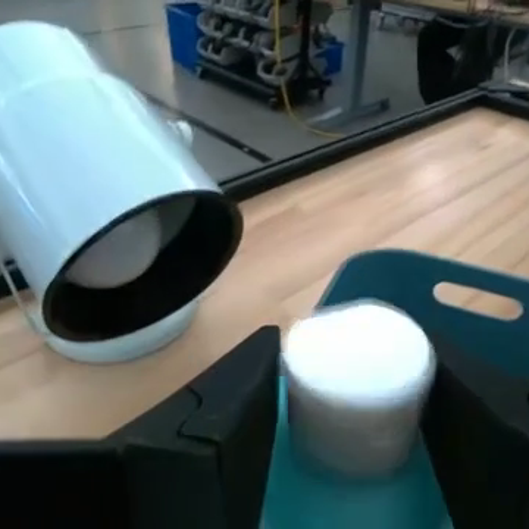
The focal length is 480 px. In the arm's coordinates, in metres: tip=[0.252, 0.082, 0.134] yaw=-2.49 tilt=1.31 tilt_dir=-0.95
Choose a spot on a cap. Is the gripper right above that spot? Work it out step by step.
Cap: at (357, 372)
Going straight down, the gripper lands at: (347, 351)
Gap right in the image ≈ -0.002 m
Gap up in the image ≈ -0.019 m
Image right, in the arm's axes = (cos(yaw), sin(yaw)) = (cos(-2.49), sin(-2.49)) = (-0.795, -0.606)
Image up, in the arm's axes = (-sin(yaw), cos(yaw)) = (0.606, -0.795)
Move = gap right × image right + gap up × image up = -0.002 × (-0.795, -0.606) + (-0.019) × (0.606, -0.795) = (-0.010, 0.016) m
New position = tip + move = (0.252, 0.082) + (-0.010, 0.016) = (0.242, 0.098) m
Length of the move = √((-0.010)² + 0.016²) = 0.019 m
Lined up (within 0.02 m)? 0.019 < 0.02, so yes
